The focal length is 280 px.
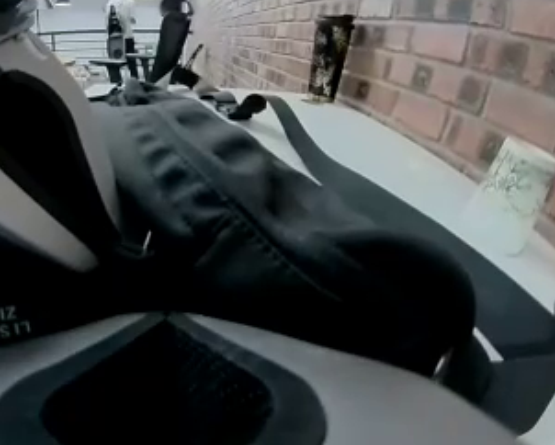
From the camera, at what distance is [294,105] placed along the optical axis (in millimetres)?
559

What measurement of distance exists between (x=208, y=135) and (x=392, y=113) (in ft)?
1.617

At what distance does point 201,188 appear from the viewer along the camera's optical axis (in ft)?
0.373

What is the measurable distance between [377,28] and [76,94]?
631 millimetres

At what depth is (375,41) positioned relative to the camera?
0.539 m

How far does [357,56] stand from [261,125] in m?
0.384

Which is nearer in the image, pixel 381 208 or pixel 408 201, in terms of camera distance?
pixel 381 208

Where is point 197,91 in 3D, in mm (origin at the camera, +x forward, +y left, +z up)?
(510, 149, 267)

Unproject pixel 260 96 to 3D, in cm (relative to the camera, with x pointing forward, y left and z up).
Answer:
(35.6, 1.6, 16.7)

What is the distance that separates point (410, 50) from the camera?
0.466 m

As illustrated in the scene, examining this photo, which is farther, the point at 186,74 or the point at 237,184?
the point at 186,74

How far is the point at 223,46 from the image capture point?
1.972m

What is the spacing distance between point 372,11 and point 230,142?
599 millimetres

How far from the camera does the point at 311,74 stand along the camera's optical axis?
628mm

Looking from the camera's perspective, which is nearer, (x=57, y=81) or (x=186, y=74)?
(x=57, y=81)

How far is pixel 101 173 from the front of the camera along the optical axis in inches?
4.21

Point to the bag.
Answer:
[311,228]

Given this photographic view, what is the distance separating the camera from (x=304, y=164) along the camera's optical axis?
30.3 cm
